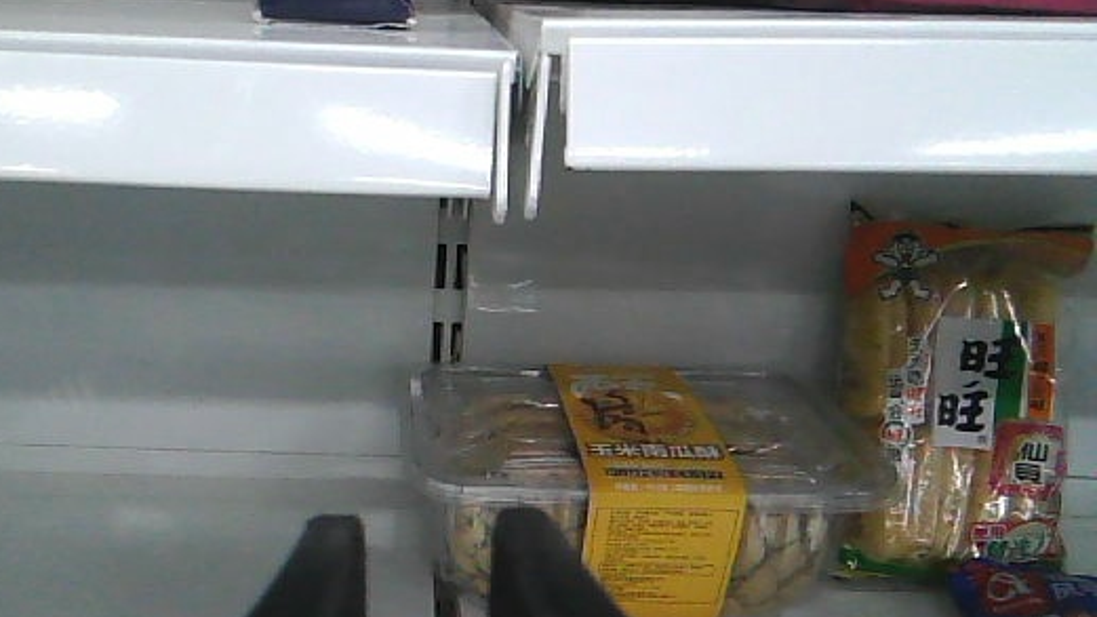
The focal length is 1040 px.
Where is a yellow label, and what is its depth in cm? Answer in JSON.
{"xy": [645, 491], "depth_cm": 48.1}
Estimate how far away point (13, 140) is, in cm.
23.4
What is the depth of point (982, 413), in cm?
56.5
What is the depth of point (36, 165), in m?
0.23
